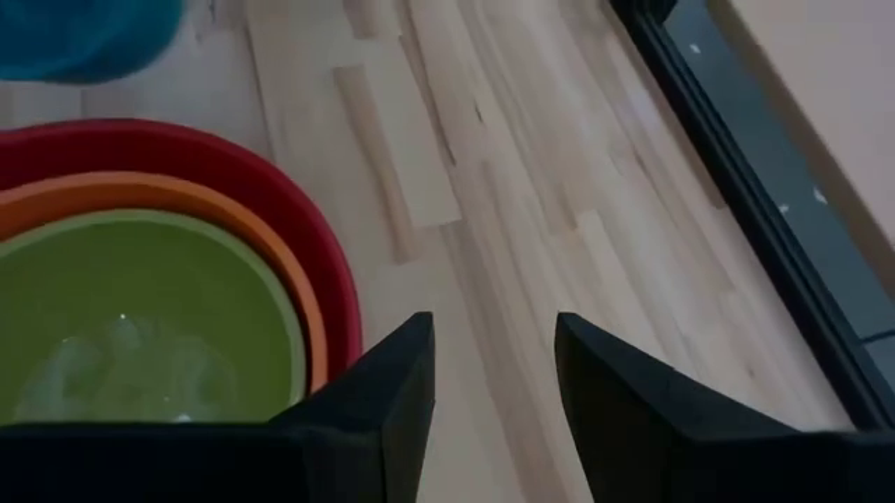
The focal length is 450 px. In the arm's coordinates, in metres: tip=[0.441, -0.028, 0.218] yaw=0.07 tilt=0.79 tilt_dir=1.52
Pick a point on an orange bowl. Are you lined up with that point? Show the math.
Orange bowl: at (210, 199)
Where the gripper would land, going straight down: (427, 412)
Offset right in the picture: about -0.130 m
Offset up in the picture: about 0.101 m
Picture right, in the arm's axes = (cos(yaw), sin(yaw)) = (cos(0.07), sin(0.07)) = (0.998, 0.070)
Picture up, in the arm's axes = (-sin(yaw), cos(yaw)) = (-0.070, 0.998)
Move = offset right * picture right + offset up * picture up = -0.130 * (0.998, 0.070) + 0.101 * (-0.070, 0.998) = (-0.137, 0.092) m
New position = tip + move = (0.441, -0.028) + (-0.137, 0.092) = (0.304, 0.064) m
Distance to move = sqrt((-0.137)^2 + 0.092^2) = 0.165 m
Lined up (within 0.02 m)? 0.165 >= 0.02, so no
